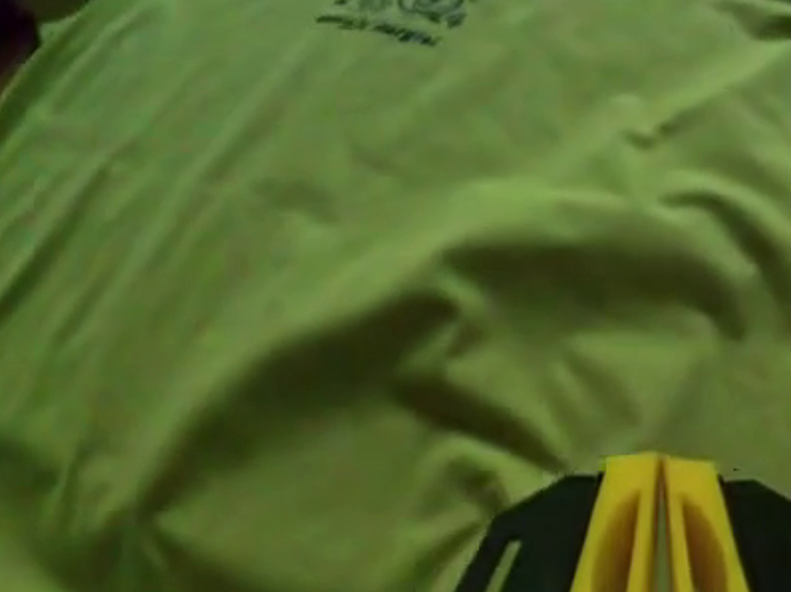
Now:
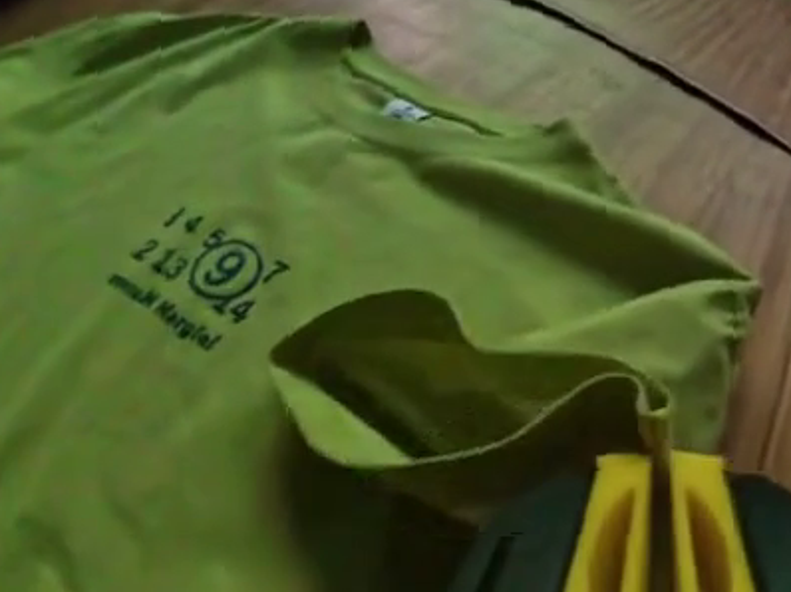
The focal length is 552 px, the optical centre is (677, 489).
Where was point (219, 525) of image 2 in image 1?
[472, 152]
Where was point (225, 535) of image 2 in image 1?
[479, 158]
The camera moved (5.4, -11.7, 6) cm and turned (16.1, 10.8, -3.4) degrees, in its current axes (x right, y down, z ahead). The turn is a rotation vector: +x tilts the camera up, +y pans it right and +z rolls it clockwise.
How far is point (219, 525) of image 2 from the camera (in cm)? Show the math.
In image 1: (472, 152)
Lens distortion: too large to triangulate
Estimated depth ≈ 18.3 cm
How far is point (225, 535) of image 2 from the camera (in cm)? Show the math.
In image 1: (479, 158)
Lens distortion: too large to triangulate
Estimated depth ≈ 18.3 cm
